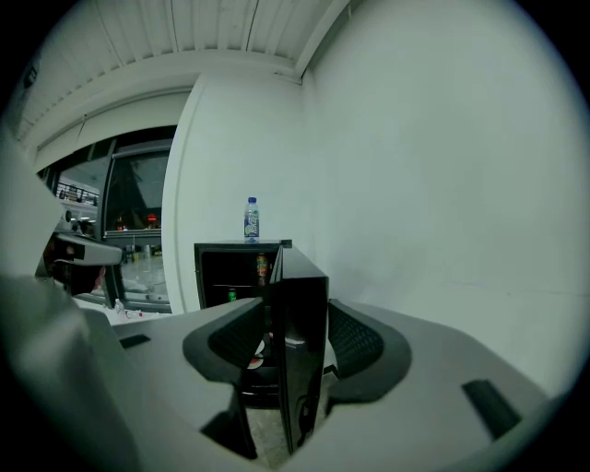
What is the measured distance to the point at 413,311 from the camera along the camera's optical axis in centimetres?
36.7

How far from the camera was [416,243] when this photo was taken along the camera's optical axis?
383mm

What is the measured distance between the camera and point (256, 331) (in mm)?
83

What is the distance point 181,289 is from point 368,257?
1105 mm

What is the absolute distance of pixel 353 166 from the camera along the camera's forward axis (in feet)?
2.12

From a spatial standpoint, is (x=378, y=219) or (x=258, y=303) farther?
(x=378, y=219)

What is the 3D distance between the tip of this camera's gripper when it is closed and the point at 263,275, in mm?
579

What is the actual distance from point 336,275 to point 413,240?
0.50m

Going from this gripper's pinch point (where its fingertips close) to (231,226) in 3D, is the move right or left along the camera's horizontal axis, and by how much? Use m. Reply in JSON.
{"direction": "left", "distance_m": 0.400}

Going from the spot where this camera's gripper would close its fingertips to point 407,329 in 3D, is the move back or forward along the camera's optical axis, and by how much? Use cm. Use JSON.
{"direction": "back", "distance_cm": 6.0}

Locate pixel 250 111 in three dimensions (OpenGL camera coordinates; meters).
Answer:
(-0.366, 0.976, -0.872)

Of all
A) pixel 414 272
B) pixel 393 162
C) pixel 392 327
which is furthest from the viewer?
pixel 393 162

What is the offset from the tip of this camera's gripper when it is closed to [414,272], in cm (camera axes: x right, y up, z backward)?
(41.3, -8.2, -27.8)

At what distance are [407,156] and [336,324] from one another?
58.0 centimetres

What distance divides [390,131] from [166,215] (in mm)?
1256

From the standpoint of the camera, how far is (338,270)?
0.79 m

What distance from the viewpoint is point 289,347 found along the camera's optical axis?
0.10 meters

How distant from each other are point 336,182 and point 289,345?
82.3cm

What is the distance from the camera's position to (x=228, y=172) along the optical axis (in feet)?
2.72

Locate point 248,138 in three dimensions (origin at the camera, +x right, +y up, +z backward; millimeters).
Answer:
(-347, 686, -871)

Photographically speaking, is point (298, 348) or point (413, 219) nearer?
point (298, 348)

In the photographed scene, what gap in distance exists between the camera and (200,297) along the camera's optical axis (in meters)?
0.46

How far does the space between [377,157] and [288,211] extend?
63.0 centimetres

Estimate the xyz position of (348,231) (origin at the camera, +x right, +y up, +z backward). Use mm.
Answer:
(275, 6, -714)

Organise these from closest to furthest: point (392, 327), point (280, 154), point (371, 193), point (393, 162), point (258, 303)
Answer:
1. point (392, 327)
2. point (258, 303)
3. point (393, 162)
4. point (371, 193)
5. point (280, 154)

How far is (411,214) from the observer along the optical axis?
0.40 meters

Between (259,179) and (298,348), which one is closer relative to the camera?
(298,348)
